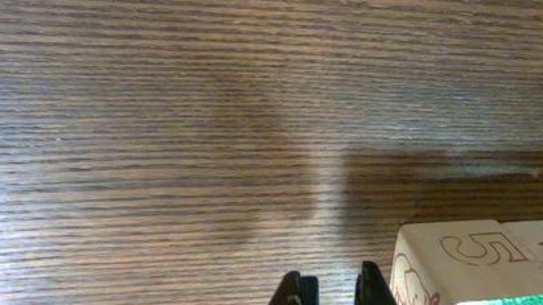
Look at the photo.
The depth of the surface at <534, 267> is 9.7 cm.
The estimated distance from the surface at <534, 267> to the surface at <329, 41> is 7.3 cm.
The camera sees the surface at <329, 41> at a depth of 9.4 cm.
